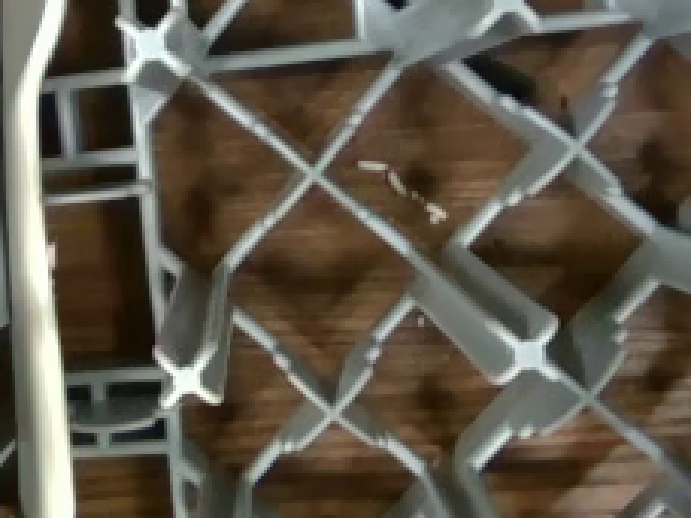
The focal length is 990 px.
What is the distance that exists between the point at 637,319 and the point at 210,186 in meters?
0.106

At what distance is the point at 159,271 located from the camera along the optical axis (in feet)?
0.746

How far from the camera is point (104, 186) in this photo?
0.735 feet

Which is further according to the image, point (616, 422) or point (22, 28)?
point (616, 422)

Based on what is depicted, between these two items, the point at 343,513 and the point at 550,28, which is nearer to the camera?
the point at 550,28

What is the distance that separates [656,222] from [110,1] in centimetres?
13.1

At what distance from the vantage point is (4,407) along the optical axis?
0.221 m

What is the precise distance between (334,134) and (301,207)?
2.2 centimetres

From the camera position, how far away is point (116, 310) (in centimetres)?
24.2

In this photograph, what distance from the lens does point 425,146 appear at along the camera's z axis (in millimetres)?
241

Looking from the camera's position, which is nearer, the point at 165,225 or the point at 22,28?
the point at 22,28

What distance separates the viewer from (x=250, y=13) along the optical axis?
8.92 inches

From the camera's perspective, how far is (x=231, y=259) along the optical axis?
8.93 inches

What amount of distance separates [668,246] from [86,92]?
0.131m

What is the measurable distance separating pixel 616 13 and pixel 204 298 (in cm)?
10.5

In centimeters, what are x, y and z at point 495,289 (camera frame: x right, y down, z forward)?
(2.5, 0.5, 18.6)

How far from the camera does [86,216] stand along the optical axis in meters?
0.237

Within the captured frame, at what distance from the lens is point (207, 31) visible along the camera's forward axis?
0.221 m

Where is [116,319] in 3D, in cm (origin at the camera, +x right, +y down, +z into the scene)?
(-5.7, 1.5, 24.2)

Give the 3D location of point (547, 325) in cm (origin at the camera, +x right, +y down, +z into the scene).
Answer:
(2.8, 1.0, 15.8)
